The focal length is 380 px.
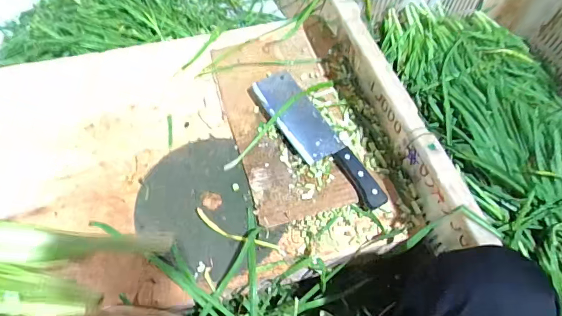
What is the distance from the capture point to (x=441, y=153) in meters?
0.46

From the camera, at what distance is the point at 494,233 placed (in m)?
0.42

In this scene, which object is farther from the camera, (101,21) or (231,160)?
(101,21)

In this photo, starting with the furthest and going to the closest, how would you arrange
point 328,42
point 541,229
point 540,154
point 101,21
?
point 101,21 > point 328,42 > point 540,154 > point 541,229

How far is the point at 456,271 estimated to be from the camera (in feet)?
1.10

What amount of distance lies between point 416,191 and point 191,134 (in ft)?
1.13

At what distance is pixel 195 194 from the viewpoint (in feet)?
1.75

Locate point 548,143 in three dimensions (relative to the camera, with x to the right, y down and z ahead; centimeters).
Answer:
(42.0, -2.3, 59.8)

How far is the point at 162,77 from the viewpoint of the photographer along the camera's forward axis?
0.64 meters

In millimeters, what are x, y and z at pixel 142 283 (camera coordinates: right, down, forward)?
(-175, 158, 480)

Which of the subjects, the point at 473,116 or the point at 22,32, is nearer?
the point at 473,116

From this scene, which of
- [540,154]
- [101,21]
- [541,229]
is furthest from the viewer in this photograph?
[101,21]

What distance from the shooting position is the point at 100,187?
54.2 centimetres

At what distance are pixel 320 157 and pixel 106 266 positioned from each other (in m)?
0.32

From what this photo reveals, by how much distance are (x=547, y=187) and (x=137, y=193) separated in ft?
1.94

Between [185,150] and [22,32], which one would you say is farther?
[22,32]

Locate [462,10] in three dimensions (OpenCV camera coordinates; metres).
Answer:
(0.371, -0.302, 0.780)

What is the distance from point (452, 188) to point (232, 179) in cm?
28.7

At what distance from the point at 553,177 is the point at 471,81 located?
0.627ft

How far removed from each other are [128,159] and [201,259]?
0.19 meters

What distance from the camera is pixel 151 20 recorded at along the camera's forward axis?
814 millimetres

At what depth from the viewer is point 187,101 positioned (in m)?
0.61

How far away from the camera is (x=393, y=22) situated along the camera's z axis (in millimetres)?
658
